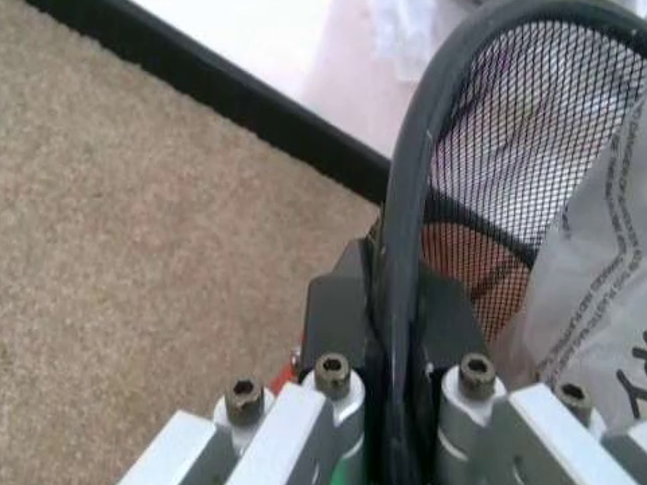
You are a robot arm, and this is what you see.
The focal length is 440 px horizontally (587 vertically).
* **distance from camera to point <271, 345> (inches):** 15.6
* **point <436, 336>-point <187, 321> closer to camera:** point <436, 336>
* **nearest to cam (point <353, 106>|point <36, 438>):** point <36, 438>
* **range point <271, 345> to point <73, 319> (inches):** 6.2
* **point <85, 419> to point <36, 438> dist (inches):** 1.1
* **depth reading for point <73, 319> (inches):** 13.1
